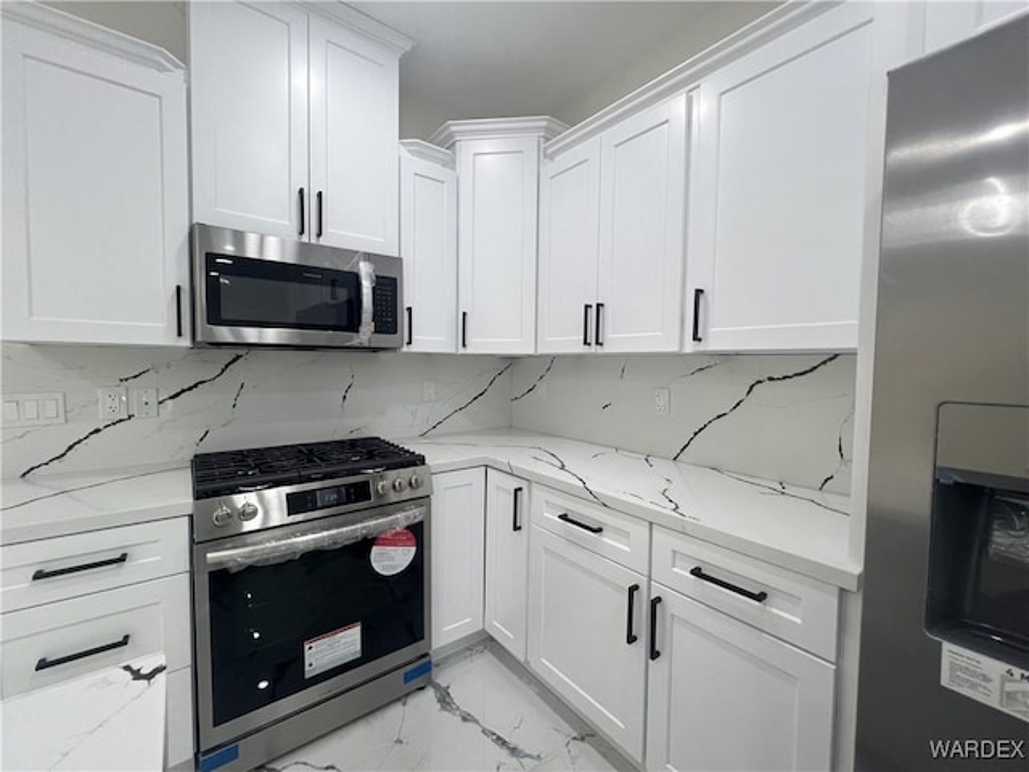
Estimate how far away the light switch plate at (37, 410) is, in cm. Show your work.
Opposite edges: (1, 411), (66, 409)
Real span ≈ 22.1 cm
Span in pixels = √((66 - 1)² + (411 - 409)²) = 65 px
Focal length ≈ 460 px
Depth = focal length · real span / span in pixels = 460 · 22.1 / 65 = 156.4 cm
